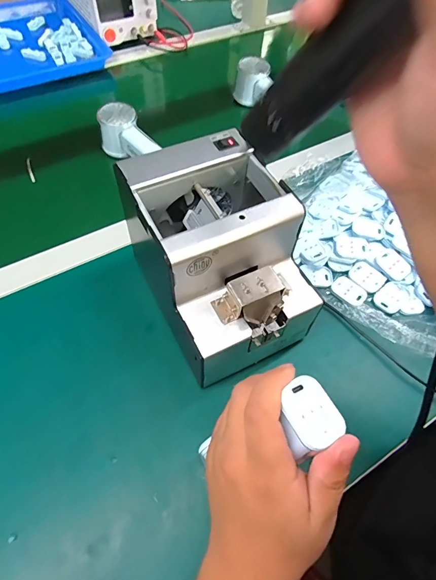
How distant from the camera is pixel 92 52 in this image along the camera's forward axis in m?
0.744

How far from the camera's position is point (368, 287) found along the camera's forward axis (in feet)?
1.417

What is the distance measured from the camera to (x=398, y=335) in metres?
0.398

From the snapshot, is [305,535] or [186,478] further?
[186,478]

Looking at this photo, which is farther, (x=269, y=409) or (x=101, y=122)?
(x=101, y=122)

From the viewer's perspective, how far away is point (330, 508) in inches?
7.88

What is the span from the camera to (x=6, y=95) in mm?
697

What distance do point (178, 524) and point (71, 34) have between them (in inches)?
36.53

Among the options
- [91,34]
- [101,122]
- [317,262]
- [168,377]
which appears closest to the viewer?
[168,377]

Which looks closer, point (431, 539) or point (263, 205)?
point (263, 205)

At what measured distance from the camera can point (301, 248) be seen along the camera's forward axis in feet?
1.492

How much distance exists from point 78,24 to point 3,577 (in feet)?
3.171

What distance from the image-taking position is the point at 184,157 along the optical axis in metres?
0.331

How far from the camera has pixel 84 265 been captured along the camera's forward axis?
0.437m

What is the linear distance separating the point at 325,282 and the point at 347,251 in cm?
5.2

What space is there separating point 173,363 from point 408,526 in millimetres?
323

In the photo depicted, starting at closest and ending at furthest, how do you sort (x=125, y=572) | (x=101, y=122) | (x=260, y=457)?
(x=260, y=457), (x=125, y=572), (x=101, y=122)

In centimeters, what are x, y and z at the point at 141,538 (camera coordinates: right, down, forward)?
(-6.1, 19.8, 29.2)

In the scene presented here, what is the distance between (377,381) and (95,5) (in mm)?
830

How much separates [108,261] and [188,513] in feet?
0.910

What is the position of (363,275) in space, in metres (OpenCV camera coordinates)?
(0.175, -0.018, 0.440)

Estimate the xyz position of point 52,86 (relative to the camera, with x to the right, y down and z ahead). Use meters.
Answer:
(-0.327, -0.402, 0.724)

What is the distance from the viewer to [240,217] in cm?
29.4
